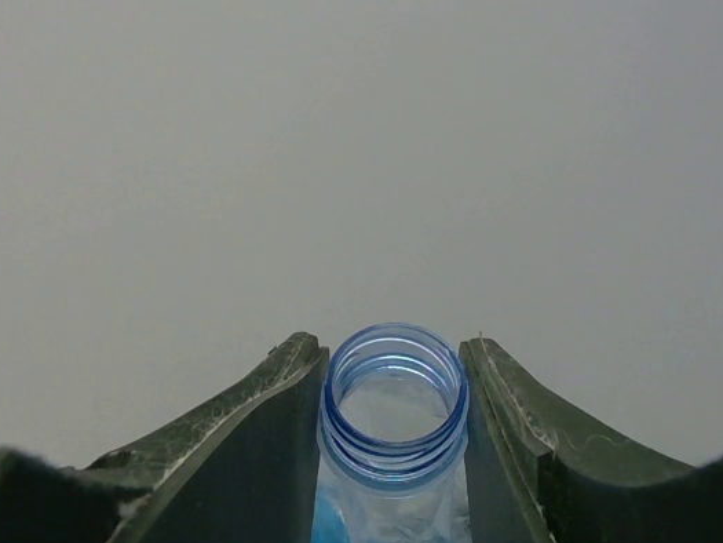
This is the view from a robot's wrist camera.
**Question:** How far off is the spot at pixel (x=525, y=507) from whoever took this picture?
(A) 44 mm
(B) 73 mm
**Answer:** B

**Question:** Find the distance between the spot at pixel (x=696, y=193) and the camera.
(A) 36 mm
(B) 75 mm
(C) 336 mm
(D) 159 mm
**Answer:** C

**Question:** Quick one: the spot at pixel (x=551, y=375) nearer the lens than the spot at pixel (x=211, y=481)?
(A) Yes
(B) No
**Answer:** B

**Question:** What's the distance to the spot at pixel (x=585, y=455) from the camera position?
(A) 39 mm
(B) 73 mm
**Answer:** B

